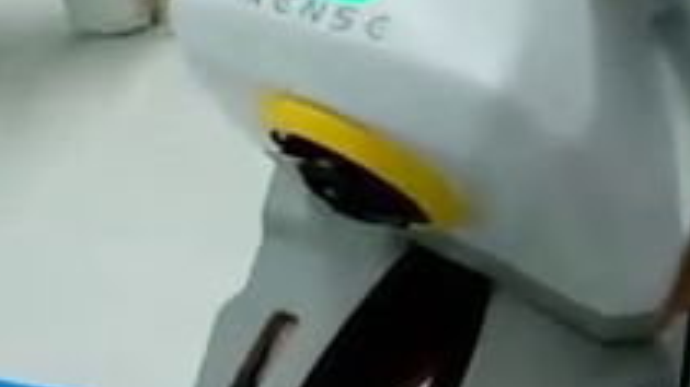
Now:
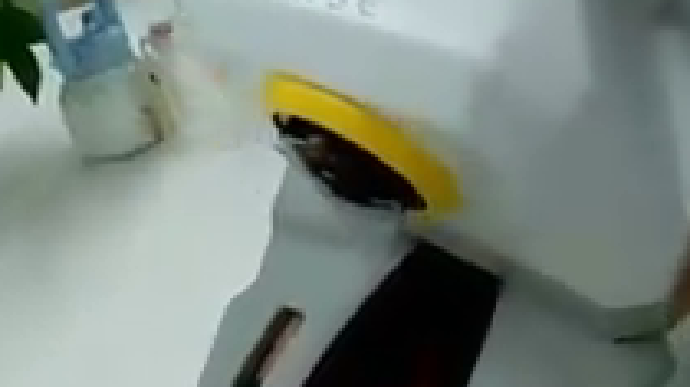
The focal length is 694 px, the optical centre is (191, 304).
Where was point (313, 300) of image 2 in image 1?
moved
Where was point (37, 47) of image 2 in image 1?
out of view
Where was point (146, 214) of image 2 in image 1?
[133, 87]
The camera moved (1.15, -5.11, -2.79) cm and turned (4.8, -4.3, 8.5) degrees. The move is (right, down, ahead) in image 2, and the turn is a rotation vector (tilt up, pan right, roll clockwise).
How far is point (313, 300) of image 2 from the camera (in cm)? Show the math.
Same point in image 1: it moved, so can't triangulate
Depth ≈ 13.6 cm
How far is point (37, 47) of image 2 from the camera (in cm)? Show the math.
Same point in image 1: out of view, so can't triangulate
Depth ≈ 66.8 cm
